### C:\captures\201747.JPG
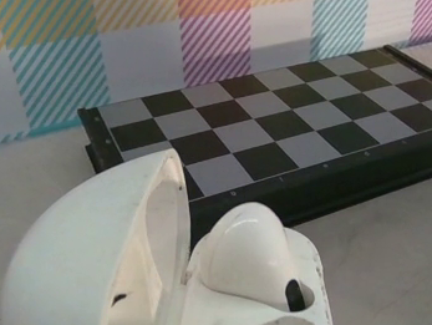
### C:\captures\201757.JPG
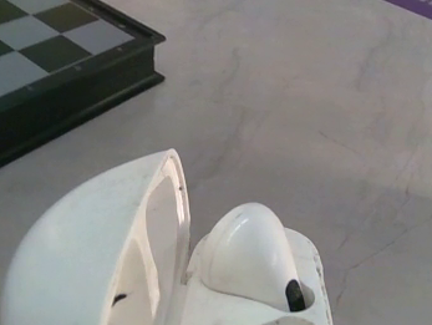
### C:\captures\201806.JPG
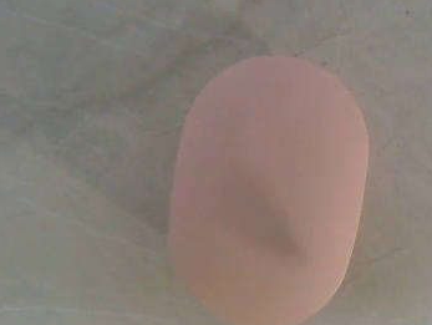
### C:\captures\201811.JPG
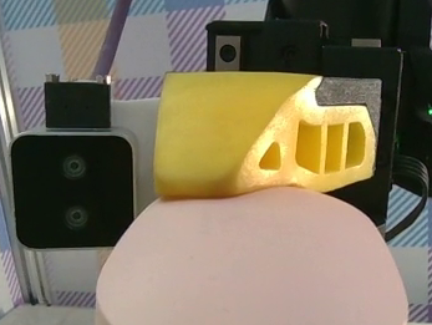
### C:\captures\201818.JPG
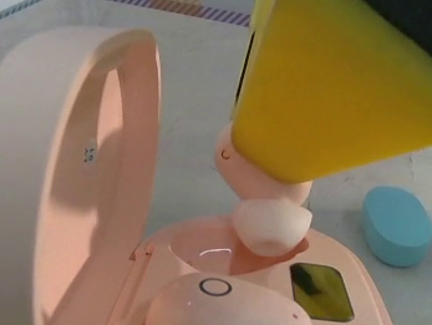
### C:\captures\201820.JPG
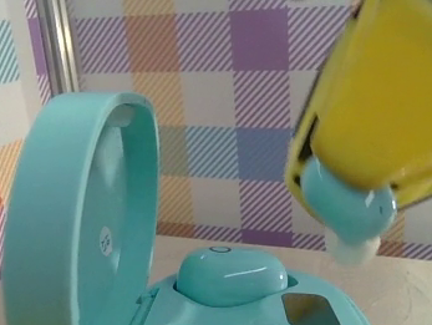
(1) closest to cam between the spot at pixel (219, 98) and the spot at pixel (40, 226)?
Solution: The spot at pixel (40, 226).
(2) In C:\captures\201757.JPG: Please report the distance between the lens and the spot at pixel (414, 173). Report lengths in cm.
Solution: 37.6 cm.
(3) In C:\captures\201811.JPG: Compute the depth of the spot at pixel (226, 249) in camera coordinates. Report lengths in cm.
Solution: 6.8 cm.
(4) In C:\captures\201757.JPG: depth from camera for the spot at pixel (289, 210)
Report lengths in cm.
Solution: 33.6 cm.
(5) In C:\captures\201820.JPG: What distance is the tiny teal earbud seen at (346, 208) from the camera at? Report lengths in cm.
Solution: 9.9 cm.
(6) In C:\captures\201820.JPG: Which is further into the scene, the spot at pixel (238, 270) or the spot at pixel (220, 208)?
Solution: The spot at pixel (220, 208).
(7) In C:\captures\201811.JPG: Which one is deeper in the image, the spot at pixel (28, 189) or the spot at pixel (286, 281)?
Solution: The spot at pixel (28, 189).
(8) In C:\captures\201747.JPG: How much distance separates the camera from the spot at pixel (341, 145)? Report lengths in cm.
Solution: 40.0 cm.
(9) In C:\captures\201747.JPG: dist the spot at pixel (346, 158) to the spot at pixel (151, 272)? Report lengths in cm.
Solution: 33.8 cm.
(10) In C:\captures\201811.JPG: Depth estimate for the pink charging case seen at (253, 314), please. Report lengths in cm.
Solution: 5.6 cm.
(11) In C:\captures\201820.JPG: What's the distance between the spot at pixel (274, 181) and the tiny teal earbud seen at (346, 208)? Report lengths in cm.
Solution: 68.9 cm.
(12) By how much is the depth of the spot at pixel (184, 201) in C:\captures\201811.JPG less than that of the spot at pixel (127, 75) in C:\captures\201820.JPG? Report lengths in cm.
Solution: 73.9 cm.
